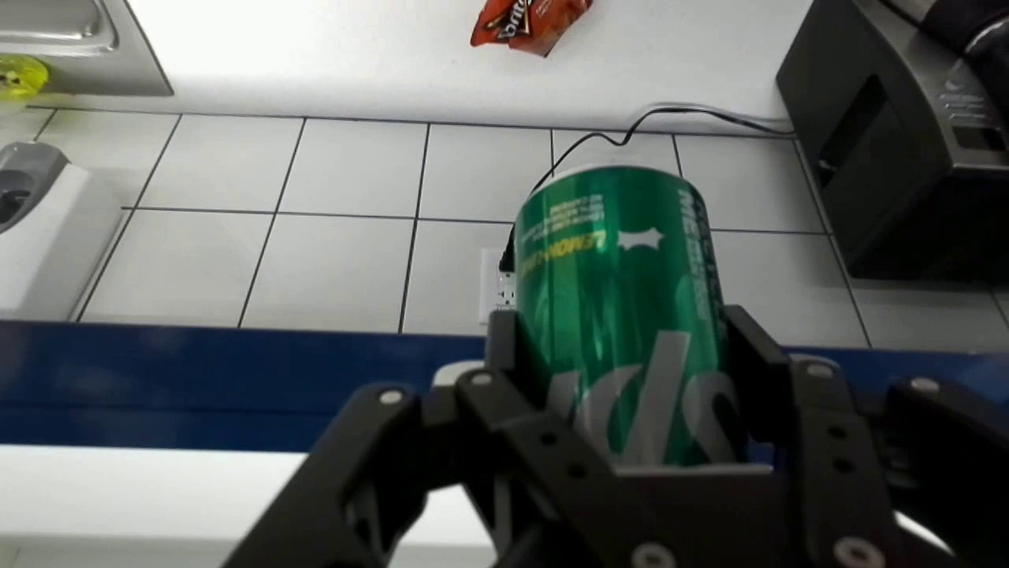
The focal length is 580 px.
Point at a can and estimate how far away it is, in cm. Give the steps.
Location: (619, 260)
Endpoints: (522, 333), (722, 306)
Apparent size = sqrt((722 - 522)**2 + (333 - 306)**2) = 202 px
True size ~ 5.1 cm
Depth = focal length * true size / apparent size = 580 * 5.1 / 202 = 14.6 cm
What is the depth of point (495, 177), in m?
0.889
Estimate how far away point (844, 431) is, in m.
0.094
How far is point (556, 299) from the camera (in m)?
0.143
